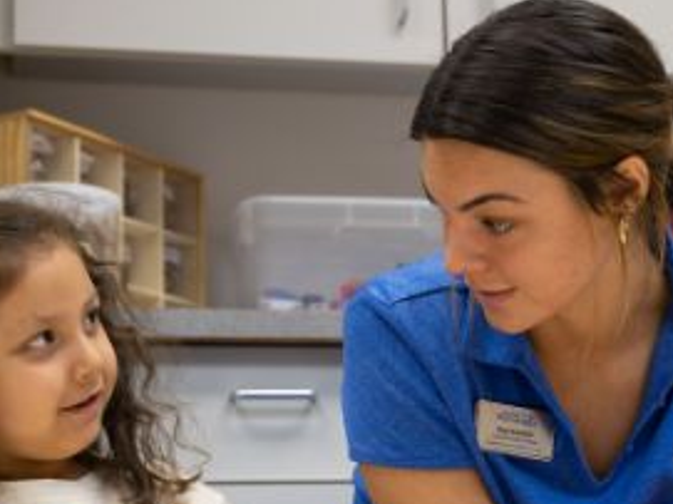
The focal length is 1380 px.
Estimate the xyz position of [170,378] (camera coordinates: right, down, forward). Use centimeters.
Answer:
(-23, 18, 193)

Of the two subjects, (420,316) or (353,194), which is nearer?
(420,316)

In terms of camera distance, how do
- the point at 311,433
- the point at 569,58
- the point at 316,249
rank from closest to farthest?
the point at 569,58 < the point at 311,433 < the point at 316,249

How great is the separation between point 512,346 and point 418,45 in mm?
1266

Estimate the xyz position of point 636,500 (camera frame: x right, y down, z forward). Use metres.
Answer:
(0.25, 0.21, 1.16)

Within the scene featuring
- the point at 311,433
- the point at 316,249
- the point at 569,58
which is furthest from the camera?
the point at 316,249

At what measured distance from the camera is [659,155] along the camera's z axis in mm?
1118

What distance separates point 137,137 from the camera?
2.58 metres

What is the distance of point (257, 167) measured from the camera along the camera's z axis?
264 cm

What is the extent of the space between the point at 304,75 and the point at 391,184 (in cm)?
30

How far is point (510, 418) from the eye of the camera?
1180mm

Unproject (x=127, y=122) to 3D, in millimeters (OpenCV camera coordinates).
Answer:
(-391, -242, 2582)

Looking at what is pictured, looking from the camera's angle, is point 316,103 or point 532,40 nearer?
point 532,40

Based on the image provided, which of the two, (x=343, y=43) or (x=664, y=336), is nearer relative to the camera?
(x=664, y=336)

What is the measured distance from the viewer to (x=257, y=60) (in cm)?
235

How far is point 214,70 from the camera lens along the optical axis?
2497 mm

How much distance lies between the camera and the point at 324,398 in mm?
2044

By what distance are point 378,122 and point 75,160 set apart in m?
0.74

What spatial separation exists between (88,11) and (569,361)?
1286 mm

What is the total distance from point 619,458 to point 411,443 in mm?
178

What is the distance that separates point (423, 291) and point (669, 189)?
227 mm

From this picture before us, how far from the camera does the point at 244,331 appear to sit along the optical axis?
199 cm

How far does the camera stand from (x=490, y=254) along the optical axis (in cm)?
109
